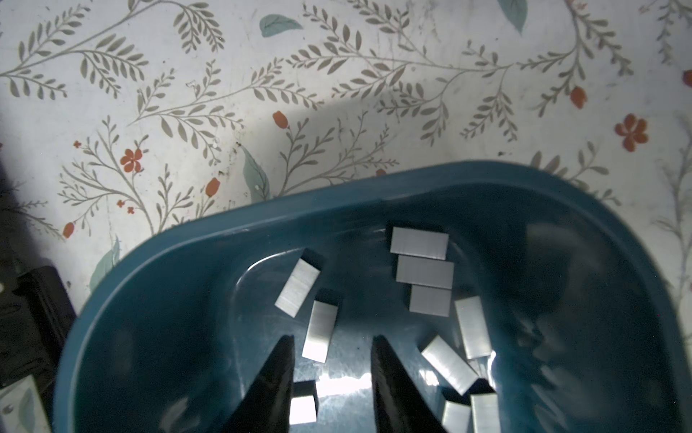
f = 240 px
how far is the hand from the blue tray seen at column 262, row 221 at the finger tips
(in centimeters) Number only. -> 5.9
